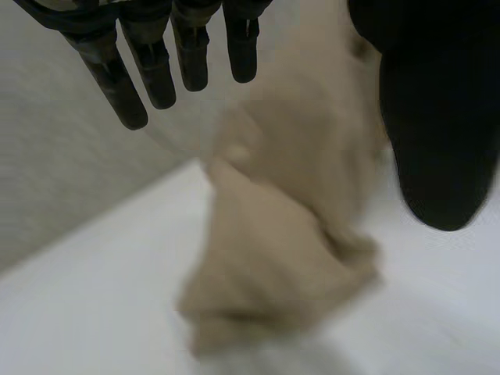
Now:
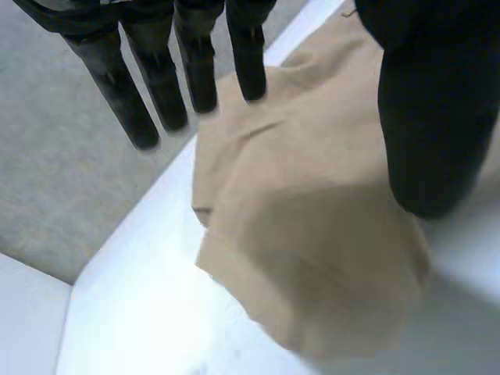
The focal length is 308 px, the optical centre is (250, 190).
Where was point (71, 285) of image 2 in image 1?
out of view
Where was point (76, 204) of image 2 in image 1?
out of view
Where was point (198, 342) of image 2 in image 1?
out of view
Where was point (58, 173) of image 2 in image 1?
out of view
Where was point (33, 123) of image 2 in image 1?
out of view
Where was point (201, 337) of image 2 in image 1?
out of view
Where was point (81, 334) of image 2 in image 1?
out of view
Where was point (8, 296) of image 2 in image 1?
out of view
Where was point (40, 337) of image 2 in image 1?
out of view
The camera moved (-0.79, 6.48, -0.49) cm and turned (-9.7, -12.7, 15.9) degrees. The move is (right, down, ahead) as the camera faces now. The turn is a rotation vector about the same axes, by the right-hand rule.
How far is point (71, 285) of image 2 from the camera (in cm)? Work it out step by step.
Same point in image 1: out of view, so can't triangulate
Estimated depth ≈ 75.8 cm
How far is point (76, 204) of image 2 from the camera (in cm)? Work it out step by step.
Same point in image 1: out of view, so can't triangulate
Estimated depth ≈ 71.6 cm
